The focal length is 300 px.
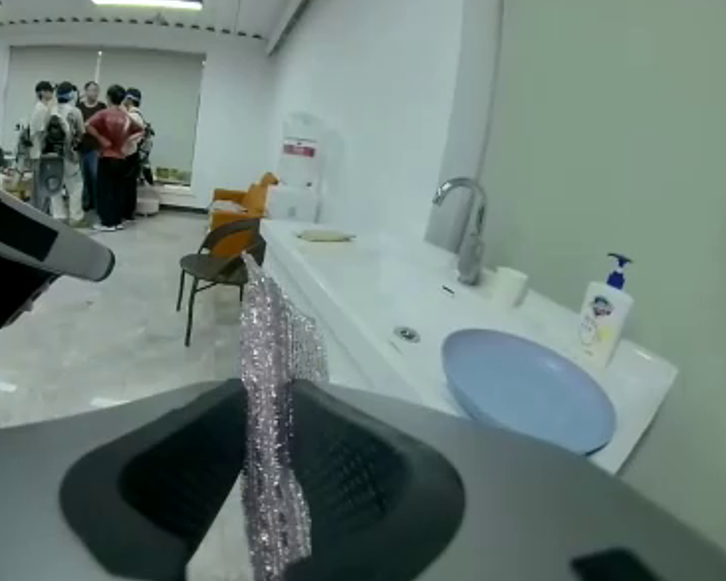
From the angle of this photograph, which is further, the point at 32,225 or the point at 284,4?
the point at 284,4

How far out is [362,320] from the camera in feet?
1.53

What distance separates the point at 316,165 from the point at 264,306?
1.79 m

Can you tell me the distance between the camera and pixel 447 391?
0.36m

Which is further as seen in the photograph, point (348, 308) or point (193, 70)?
point (193, 70)

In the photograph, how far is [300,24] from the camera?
90.47 inches

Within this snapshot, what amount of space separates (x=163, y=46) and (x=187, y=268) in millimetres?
3802

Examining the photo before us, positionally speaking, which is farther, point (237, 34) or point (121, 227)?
point (237, 34)

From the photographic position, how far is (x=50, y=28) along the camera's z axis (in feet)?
5.19

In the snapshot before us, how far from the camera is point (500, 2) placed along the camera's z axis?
78.6cm

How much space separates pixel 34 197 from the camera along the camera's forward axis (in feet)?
5.85

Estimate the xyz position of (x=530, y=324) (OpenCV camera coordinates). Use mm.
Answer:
(364, 80, 659)

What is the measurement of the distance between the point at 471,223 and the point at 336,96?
4.051ft

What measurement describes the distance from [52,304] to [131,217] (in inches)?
81.17

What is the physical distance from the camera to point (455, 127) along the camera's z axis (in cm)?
91.1

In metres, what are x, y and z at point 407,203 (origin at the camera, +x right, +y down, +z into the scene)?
(0.173, -0.315, 1.103)

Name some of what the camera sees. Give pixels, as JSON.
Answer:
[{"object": "silvery mesh scrubber", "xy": [276, 405]}]

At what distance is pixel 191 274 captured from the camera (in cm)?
129.5
